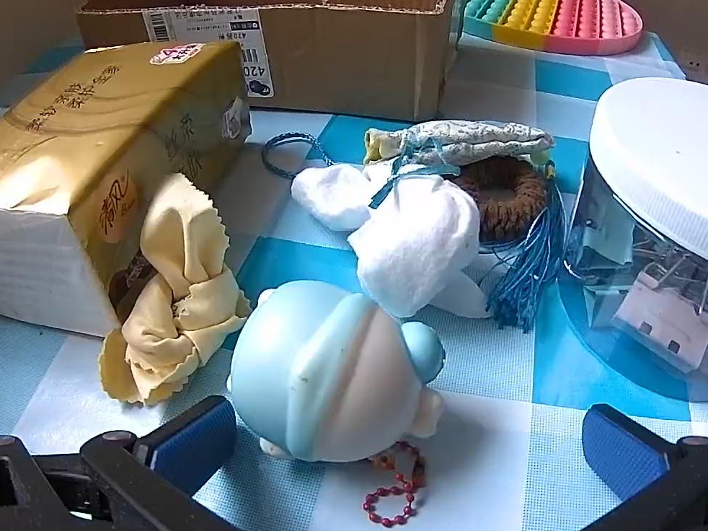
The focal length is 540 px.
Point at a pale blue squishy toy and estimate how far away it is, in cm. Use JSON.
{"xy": [336, 372], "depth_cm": 11.8}
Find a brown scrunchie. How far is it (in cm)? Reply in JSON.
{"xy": [512, 203], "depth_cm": 20.9}
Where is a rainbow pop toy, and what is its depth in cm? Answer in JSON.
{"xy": [552, 11], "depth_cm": 40.7}
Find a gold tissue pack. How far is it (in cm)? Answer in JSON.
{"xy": [76, 177], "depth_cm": 14.0}
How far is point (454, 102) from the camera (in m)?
0.30
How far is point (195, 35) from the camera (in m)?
0.26
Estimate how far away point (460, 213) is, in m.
0.16
